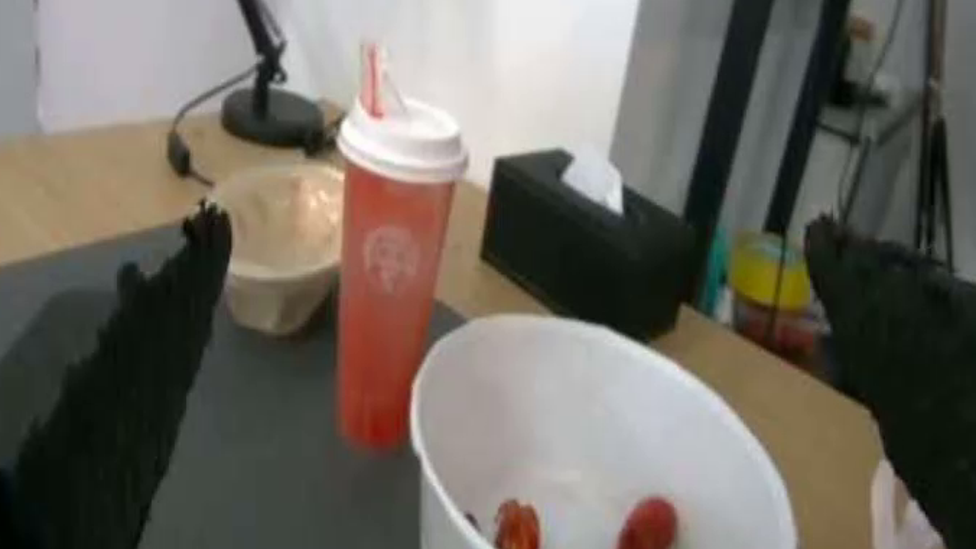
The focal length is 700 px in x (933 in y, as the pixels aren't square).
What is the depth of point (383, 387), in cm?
51.3
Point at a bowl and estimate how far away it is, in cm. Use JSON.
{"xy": [283, 210], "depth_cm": 71.1}
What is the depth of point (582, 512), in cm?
52.1
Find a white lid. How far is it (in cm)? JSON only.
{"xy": [417, 145], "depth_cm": 45.9}
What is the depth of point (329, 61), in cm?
122.8
